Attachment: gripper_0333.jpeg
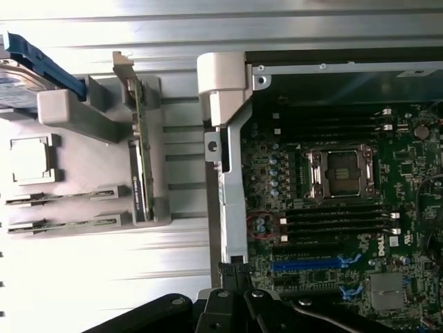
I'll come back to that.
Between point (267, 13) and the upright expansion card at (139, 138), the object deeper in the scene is point (267, 13).
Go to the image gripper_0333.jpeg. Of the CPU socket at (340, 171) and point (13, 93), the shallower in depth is point (13, 93).
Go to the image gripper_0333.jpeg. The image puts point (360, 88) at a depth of 302 mm.
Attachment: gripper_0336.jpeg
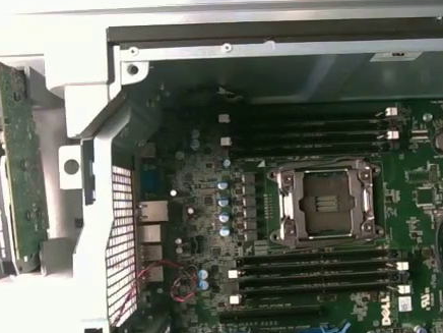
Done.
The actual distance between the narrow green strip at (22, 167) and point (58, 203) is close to 63 mm.
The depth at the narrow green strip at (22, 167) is 327 mm.
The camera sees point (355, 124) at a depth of 356 mm.
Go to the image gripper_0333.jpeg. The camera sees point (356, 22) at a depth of 392 mm.
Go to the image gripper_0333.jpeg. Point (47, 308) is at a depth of 367 mm.
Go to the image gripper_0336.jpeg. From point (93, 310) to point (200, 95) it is 183 mm.
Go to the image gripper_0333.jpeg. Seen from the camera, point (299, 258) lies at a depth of 360 mm.
